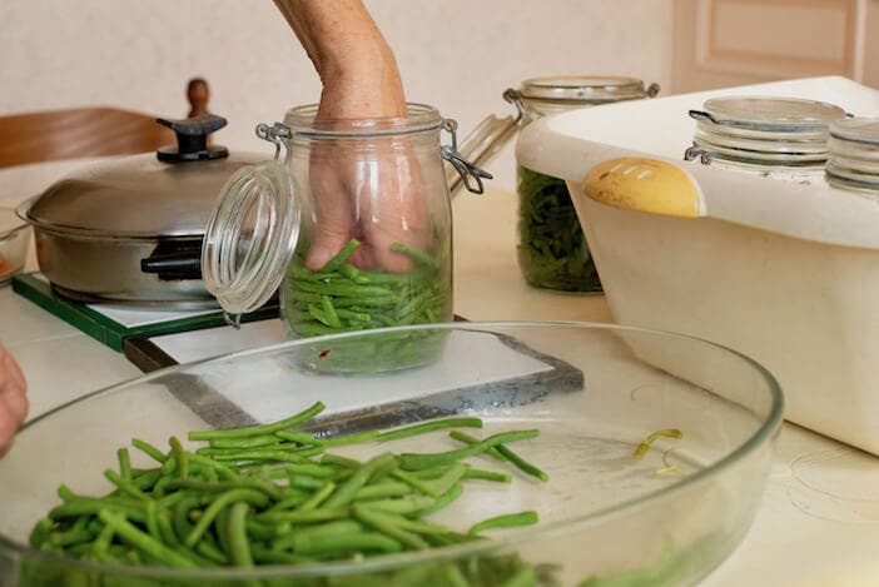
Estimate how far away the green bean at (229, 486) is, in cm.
61.3
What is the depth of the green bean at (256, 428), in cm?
74.9
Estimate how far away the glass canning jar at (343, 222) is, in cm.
91.2
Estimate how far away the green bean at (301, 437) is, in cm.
74.2
